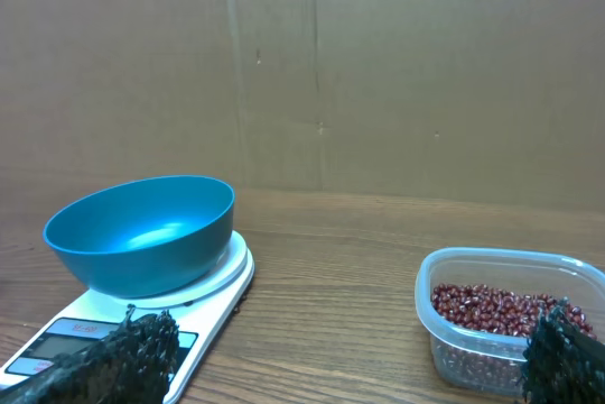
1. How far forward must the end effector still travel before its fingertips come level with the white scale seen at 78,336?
Approximately 16.4 cm.
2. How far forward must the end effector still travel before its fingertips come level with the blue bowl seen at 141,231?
Approximately 29.1 cm.
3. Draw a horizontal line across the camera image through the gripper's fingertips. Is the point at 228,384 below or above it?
Below.
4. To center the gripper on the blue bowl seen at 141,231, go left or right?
Left.
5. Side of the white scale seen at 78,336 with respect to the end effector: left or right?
Left.
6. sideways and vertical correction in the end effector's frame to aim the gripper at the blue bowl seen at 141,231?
Left: 24.9 cm / down: 13.5 cm.
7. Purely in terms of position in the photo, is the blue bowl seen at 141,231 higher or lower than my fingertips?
Higher.
